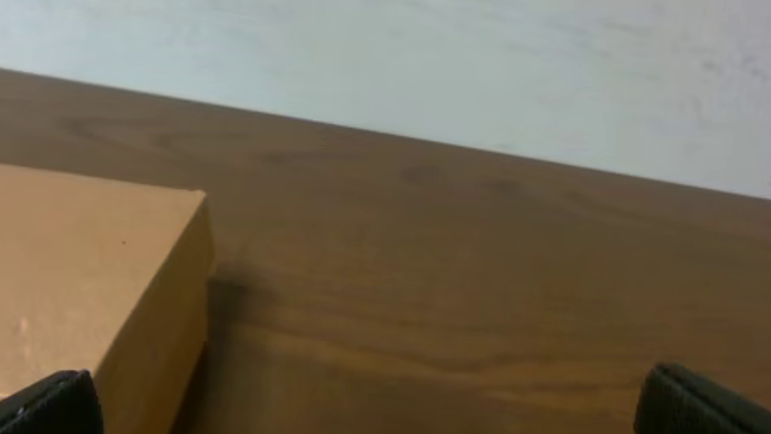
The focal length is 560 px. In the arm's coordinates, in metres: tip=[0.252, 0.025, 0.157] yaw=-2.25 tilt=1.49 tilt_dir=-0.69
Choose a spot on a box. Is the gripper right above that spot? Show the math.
Box: at (11, 272)
Where the gripper would land: below the picture
Gap right in the picture ≈ -0.122 m
Gap up in the picture ≈ 0.097 m
Picture right, in the arm's axes = (cos(yaw), sin(yaw)) = (cos(-2.25), sin(-2.25)) = (-0.628, -0.778)
Picture up, in the arm's axes = (-sin(yaw), cos(yaw)) = (0.778, -0.628)
Move = gap right × picture right + gap up × picture up = -0.122 × (-0.628, -0.778) + 0.097 × (0.778, -0.628) = (0.152, 0.034) m
Goal = tip + move = (0.252, 0.025) + (0.152, 0.034) = (0.404, 0.059) m
Length of the move = √(0.152² + 0.034²) = 0.156 m
Lined up (within 0.02 m)? 0.156 ≥ 0.02, so no
